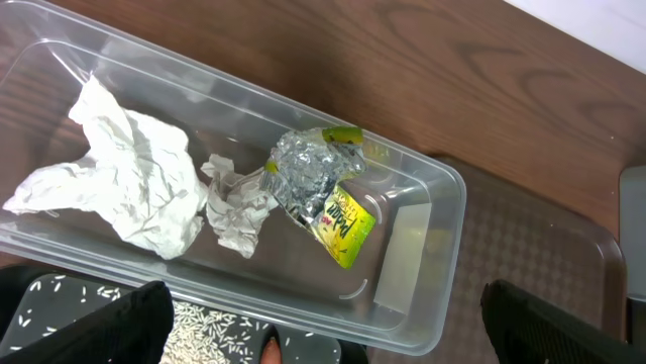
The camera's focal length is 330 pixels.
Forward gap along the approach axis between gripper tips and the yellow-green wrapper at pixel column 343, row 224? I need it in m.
0.179
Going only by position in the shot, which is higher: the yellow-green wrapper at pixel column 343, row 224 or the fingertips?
the yellow-green wrapper at pixel column 343, row 224
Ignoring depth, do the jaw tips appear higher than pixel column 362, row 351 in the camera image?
yes
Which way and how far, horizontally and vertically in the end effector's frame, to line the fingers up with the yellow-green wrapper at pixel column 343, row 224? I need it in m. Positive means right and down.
[0.017, 0.093]
